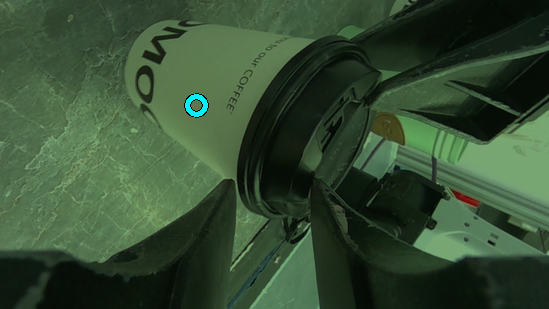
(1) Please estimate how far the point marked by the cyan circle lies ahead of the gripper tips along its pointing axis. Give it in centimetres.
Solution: Around 3.0 centimetres
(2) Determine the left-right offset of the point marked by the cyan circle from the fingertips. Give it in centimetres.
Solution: 3.3 centimetres to the left
